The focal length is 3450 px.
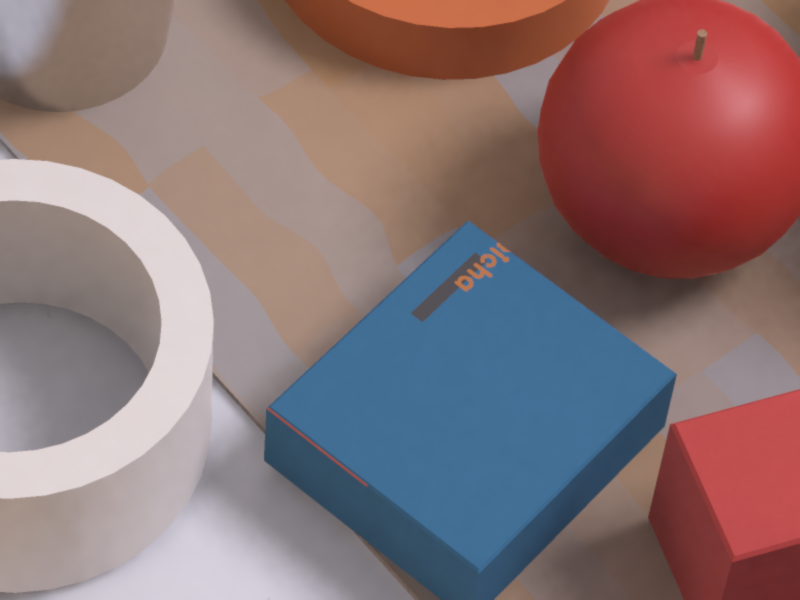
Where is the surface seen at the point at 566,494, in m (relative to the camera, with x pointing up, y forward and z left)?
(-0.050, 0.886, -0.043)

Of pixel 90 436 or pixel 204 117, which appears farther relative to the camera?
pixel 204 117

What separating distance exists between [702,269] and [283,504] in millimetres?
128

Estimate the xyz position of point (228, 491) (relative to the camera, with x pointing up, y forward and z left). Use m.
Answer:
(-0.050, 0.908, 0.045)

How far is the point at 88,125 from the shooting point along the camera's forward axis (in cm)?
96.8

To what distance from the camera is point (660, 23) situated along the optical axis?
91.2 cm

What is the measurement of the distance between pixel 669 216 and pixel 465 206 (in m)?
0.078

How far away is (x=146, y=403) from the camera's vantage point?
0.862 meters

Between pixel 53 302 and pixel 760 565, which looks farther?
pixel 53 302

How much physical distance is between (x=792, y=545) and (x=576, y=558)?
7.1cm

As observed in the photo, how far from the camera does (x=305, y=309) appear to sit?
36.94 inches

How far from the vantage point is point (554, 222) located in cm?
95.9

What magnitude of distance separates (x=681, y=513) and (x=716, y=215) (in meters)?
0.081

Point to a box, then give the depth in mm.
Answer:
[468,418], 889 mm

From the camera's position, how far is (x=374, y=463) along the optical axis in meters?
0.880

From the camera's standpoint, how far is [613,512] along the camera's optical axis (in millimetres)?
909

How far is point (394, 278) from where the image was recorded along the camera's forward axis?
945 millimetres
